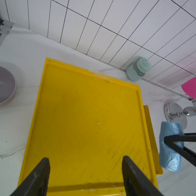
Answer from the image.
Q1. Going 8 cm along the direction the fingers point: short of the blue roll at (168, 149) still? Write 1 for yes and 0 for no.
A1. 1

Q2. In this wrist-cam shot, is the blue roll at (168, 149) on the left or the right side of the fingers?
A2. right

